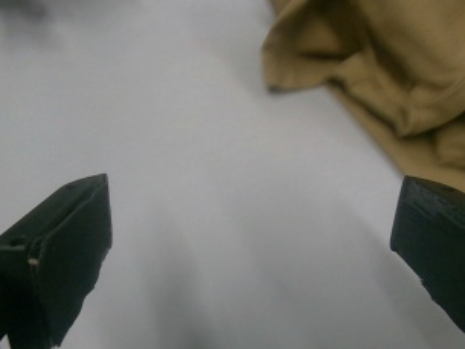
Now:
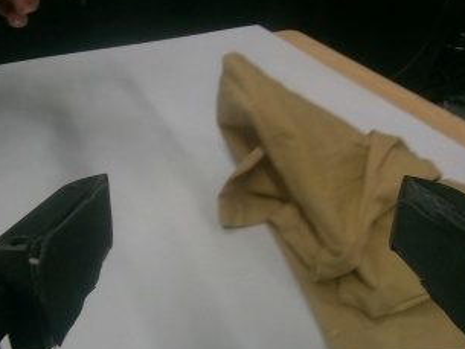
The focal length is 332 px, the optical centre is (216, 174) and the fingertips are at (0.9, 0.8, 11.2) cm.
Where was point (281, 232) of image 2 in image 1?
[348, 88]
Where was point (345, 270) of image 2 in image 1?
[452, 112]
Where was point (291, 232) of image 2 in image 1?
[364, 85]
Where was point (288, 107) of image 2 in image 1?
out of view
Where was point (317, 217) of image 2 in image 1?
[410, 39]
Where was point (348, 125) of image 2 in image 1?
out of view
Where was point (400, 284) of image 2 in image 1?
out of view
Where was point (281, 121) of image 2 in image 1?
out of view
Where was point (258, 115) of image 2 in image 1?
out of view
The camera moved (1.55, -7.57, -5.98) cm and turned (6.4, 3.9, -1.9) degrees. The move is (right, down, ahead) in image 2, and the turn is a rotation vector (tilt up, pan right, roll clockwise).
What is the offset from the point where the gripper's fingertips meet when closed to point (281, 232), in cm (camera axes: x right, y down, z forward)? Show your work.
In image 1: (348, 88)
Lens distortion: small
Corrected for the turn = (348, 88) rotated by (-6.4, -3.9, 1.9) degrees = (322, 132)
Parallax in y = 132 - 232 = -100 px
Pixels from centre = 132 - 174 = -42 px
Depth = (focal length × move down - pixels from centre × move ahead) / parallax = (332 × (-7.57) - (-42) × (-5.98)) / (-100) = (-2513.24 - 251.16) / (-100) = -2764.4 / (-100) = 27.6 cm
Right of the camera = (x - centre x) × depth / focal length = (281 - 216) × 27.6 / 332 = 5.4 cm
Down from the camera = (y - centre y) × depth / focal length = (232 - 174) × 27.6 / 332 = 4.8 cm
From the fingertips = (right, down, depth) - fingertips = (5.4, 4.8, 27.6) - (0.9, 0.8, 11.2) = (4.5, 4.0, 16.4) cm
Would the fingertips close on that exact spot? no
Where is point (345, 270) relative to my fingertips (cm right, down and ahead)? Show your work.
In image 1: (452, 112)
Lens distortion: small
Corrected for the turn = (452, 112) rotated by (-6.4, -3.9, 1.9) degrees = (418, 159)
Parallax in y = 159 - 270 = -111 px
Pixels from centre = 159 - 174 = -15 px
Depth = (focal length × move down - pixels from centre × move ahead) / parallax = (332 × (-7.57) - (-15) × (-5.98)) / (-111) = (-2513.24 - 89.7) / (-111) = -2602.94 / (-111) = 23.4 cm
Right of the camera = (x - centre x) × depth / focal length = (345 - 216) × 23.4 / 332 = 9.1 cm
Down from the camera = (y - centre y) × depth / focal length = (270 - 174) × 23.4 / 332 = 6.8 cm
From the fingertips = (right, down, depth) - fingertips = (9.1, 6.8, 23.4) - (0.9, 0.8, 11.2) = (8.2, 6.0, 12.2) cm
Would the fingertips close on that exact spot? no
